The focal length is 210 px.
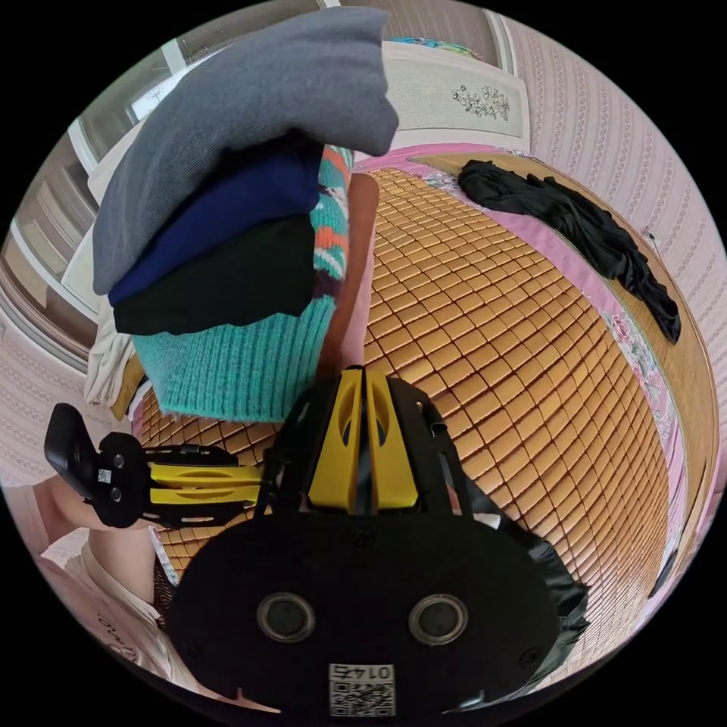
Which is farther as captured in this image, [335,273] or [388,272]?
[388,272]

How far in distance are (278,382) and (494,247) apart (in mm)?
373

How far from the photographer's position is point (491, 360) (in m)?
0.212

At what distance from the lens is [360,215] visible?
0.620ft

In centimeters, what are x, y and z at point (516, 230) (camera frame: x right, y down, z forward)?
(30.1, -26.9, 29.2)

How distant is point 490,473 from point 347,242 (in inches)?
9.58

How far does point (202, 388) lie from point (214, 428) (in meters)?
0.169

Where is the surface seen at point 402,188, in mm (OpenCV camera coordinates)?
(97, -427, 390)

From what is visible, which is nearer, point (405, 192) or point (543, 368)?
point (543, 368)

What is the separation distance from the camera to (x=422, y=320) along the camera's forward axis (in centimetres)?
24.4

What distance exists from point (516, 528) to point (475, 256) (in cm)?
36.0

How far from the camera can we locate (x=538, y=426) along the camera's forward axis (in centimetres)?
17.6

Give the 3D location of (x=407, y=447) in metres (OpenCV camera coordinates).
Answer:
(0.017, 0.028, 0.073)

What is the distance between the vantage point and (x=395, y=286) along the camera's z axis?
0.272 meters

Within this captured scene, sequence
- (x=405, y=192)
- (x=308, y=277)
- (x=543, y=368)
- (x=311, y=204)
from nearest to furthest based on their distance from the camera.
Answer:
(x=311, y=204) → (x=308, y=277) → (x=543, y=368) → (x=405, y=192)

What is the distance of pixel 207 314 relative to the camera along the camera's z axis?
11.2 centimetres

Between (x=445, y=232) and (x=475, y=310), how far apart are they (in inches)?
6.81

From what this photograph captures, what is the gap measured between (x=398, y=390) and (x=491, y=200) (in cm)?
50.3

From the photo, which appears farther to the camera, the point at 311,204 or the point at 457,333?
the point at 457,333

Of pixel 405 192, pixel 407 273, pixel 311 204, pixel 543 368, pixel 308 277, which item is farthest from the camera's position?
pixel 405 192

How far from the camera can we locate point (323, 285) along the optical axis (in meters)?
0.132

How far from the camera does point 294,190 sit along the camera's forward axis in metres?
0.072

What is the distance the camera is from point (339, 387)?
0.103 metres
